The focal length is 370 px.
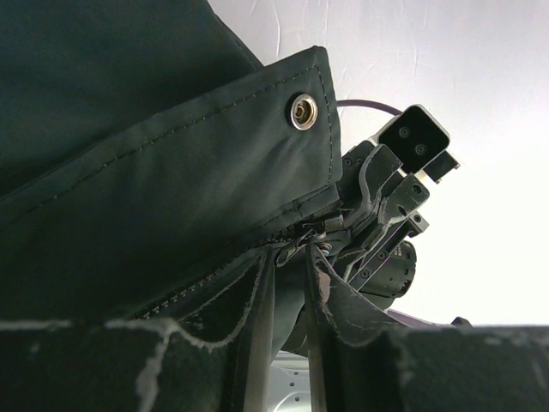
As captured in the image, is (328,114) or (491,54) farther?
(491,54)

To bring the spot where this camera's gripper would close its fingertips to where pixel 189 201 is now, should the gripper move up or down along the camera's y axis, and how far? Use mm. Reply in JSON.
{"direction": "up", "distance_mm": 21}

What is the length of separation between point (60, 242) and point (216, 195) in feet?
0.15

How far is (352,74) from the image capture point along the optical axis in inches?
22.73

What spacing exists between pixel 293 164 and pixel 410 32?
52.2 centimetres

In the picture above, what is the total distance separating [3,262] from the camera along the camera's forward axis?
9.6cm

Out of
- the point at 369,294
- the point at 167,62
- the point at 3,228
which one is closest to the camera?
the point at 3,228

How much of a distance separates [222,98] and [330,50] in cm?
50.2

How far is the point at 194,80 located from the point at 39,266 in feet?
0.24

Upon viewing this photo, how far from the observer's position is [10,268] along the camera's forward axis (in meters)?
0.10

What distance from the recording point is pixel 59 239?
10.2 cm

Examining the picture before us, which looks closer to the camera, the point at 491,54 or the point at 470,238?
the point at 491,54

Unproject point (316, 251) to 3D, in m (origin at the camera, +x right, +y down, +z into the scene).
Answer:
(0.015, 0.017, 0.133)

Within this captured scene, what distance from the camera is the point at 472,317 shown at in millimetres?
789

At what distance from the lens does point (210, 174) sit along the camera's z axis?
0.392 ft

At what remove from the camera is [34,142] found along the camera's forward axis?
104mm

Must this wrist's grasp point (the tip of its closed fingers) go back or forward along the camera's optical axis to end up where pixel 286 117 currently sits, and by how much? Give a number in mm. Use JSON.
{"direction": "back", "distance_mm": 21}

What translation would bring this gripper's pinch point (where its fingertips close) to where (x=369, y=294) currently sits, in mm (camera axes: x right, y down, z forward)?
(82, 63, 190)

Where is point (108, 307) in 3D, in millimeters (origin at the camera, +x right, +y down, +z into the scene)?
(-51, 31, 116)

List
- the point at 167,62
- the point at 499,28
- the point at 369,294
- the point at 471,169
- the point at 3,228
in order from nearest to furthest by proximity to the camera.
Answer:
1. the point at 3,228
2. the point at 167,62
3. the point at 369,294
4. the point at 499,28
5. the point at 471,169

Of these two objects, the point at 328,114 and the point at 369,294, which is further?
the point at 369,294

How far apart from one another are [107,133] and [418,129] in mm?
235

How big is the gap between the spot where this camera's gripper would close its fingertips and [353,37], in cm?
50.2

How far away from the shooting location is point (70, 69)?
0.11m

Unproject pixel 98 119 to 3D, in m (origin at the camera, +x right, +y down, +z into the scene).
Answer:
(-0.052, -0.026, 0.113)

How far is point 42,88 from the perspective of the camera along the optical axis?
105 mm

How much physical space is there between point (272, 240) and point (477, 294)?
0.78 m
